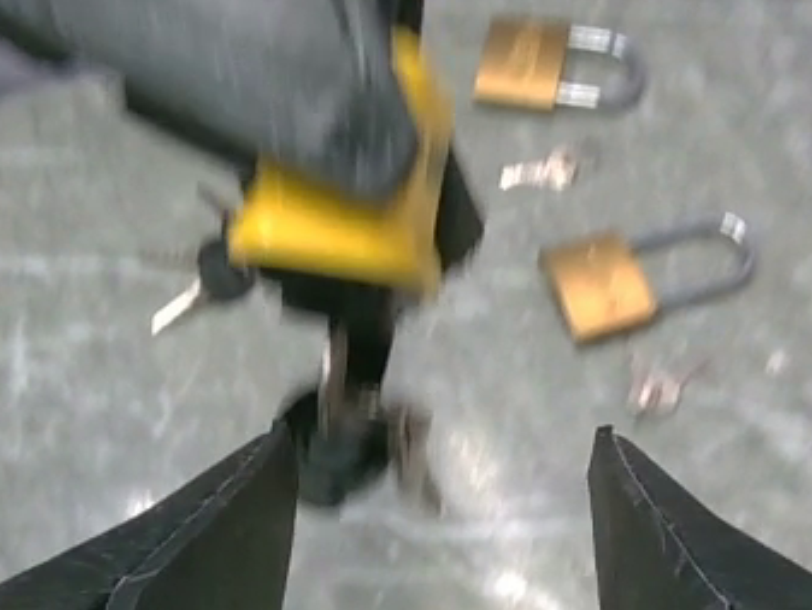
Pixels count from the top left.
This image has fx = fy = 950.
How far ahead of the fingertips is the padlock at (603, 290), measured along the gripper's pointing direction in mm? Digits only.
259
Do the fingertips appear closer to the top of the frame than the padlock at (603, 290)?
no
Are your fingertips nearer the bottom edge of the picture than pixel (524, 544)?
no
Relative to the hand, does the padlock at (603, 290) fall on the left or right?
right
